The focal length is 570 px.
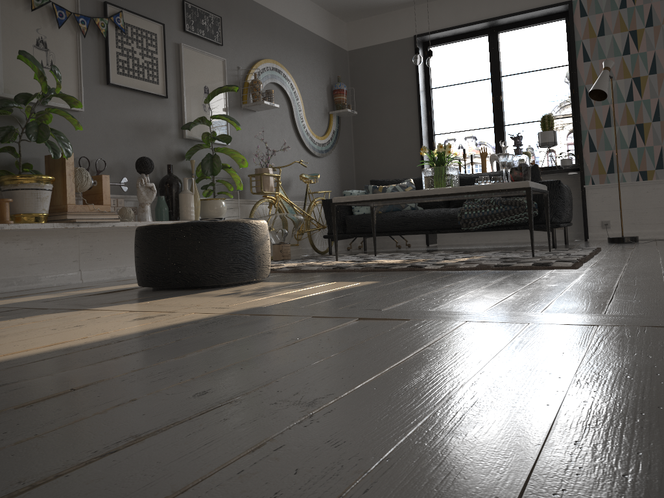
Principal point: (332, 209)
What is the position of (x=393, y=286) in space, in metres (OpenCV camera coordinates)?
(0.27, 0.33, 2.49)

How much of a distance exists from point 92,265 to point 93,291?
940 mm

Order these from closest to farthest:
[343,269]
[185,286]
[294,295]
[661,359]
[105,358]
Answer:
1. [661,359]
2. [105,358]
3. [294,295]
4. [185,286]
5. [343,269]

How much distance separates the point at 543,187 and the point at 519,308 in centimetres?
264

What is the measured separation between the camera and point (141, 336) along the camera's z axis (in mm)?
1552

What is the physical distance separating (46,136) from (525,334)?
284 centimetres

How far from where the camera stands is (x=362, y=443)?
27.4 inches

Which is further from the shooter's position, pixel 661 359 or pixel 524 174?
pixel 524 174

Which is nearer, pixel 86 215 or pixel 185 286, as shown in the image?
pixel 185 286

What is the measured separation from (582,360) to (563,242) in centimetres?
530

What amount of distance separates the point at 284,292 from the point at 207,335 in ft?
3.26

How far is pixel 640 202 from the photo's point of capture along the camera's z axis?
594 cm

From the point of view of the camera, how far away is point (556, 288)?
2.10m

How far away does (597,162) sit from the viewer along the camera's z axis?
6144 mm

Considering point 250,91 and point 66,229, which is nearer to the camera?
point 66,229

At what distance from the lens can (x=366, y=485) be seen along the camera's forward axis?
58cm

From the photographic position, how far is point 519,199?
4.87 metres

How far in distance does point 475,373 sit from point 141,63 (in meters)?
4.07

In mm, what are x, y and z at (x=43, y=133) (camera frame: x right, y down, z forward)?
(-1598, -421, 3180)

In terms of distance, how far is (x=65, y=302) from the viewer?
257 centimetres

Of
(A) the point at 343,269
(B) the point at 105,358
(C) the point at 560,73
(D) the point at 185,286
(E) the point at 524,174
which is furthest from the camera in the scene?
(C) the point at 560,73

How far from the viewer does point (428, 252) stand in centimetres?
502

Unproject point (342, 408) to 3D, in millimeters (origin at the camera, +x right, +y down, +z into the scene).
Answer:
(15, 290, 836)
